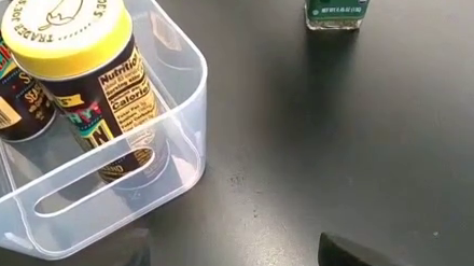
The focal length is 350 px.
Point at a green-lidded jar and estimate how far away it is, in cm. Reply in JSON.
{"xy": [335, 5], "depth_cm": 25.9}
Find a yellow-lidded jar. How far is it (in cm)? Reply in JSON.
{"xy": [67, 26], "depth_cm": 13.2}
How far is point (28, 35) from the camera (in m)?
0.131
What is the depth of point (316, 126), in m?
0.238
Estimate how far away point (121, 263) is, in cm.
8.1
